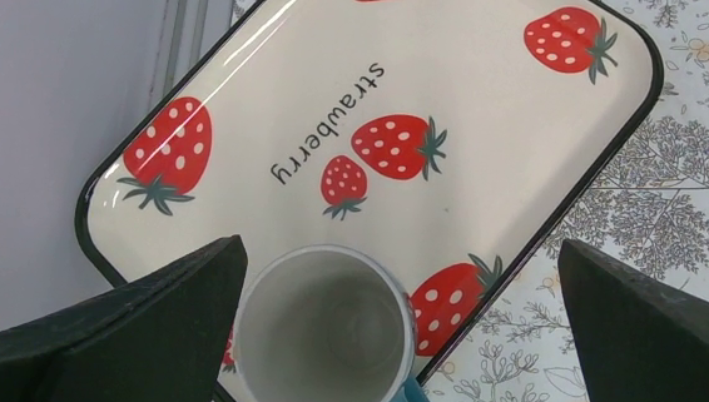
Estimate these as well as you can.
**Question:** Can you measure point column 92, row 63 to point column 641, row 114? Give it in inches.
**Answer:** 15.1

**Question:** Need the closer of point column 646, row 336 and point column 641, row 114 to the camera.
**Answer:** point column 646, row 336

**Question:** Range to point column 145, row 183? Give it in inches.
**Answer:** 15.8

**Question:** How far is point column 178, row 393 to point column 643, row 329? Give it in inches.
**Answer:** 3.5

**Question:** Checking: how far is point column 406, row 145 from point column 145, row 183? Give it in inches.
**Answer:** 7.5

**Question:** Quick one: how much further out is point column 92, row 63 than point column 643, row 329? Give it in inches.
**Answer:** 12.4

